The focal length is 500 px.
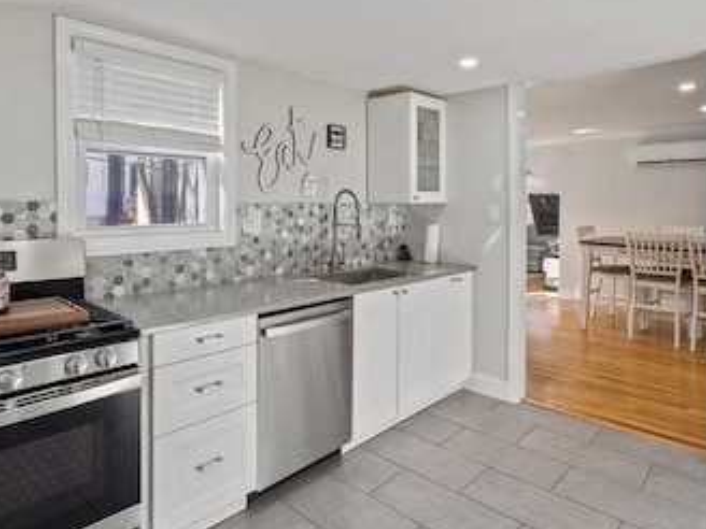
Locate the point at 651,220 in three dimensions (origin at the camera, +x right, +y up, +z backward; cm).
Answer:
(385, 62, -652)

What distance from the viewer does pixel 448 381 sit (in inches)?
137

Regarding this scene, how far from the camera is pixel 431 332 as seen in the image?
3262 mm

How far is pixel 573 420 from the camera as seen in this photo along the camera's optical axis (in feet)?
10.7

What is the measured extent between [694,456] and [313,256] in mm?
2377

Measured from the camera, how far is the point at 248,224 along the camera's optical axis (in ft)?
9.43

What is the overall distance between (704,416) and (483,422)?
1.41m

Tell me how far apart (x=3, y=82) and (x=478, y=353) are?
126 inches

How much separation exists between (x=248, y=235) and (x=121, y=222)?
2.35 ft

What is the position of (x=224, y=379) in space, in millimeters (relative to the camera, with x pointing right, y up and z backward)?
(-538, -459, -2142)

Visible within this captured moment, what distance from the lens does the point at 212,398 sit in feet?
6.90

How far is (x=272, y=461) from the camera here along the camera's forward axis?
7.84ft

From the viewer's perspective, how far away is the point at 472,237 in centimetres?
365

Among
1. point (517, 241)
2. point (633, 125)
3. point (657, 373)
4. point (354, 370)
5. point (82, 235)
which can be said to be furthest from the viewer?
point (633, 125)

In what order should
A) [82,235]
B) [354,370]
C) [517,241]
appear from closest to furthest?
[82,235] → [354,370] → [517,241]

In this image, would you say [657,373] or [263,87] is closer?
[263,87]

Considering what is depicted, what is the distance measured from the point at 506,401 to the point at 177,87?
287cm

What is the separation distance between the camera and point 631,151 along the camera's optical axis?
6.48 metres

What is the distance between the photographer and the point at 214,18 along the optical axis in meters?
2.08

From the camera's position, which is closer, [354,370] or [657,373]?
[354,370]

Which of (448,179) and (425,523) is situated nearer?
(425,523)

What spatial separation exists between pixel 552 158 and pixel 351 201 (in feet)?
15.9

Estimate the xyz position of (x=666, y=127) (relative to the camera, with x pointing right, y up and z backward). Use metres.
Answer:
(3.94, 1.76, -6.20)
